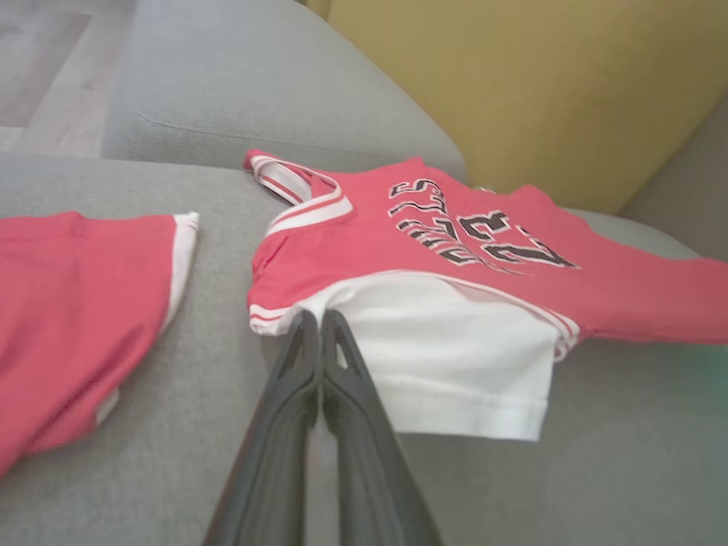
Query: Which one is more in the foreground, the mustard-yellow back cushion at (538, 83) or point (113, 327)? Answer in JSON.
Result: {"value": "point (113, 327)"}
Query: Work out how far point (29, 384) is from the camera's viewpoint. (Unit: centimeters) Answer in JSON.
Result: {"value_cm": 11.6}
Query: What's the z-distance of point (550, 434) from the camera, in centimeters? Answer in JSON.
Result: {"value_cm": 20.9}
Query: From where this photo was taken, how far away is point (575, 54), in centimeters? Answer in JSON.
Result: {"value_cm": 55.8}
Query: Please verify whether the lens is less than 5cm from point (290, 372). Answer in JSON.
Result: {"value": false}
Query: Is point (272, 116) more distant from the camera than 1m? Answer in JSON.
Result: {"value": false}
